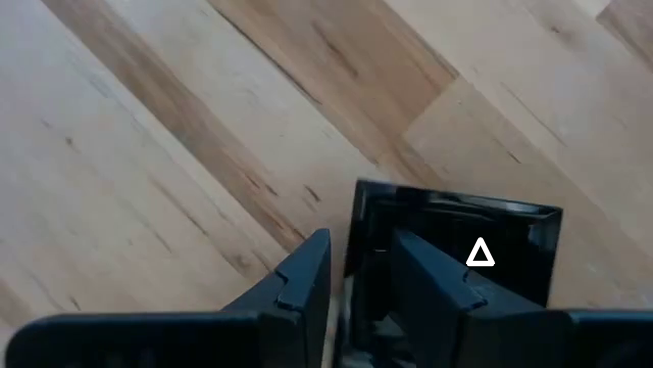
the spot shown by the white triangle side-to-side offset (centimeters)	right by 3.8
